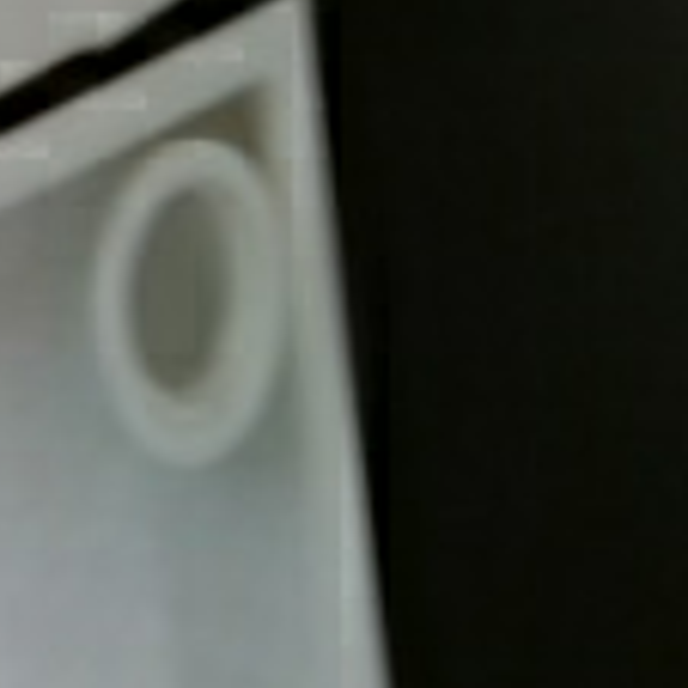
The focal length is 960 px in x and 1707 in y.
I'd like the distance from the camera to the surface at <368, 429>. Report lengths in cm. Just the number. 21.0
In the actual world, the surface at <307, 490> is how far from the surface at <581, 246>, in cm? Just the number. 7.1
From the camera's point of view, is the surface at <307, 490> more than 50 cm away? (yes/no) no
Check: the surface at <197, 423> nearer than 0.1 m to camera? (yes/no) no
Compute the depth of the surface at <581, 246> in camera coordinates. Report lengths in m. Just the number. 0.225
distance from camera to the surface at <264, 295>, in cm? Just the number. 19.5
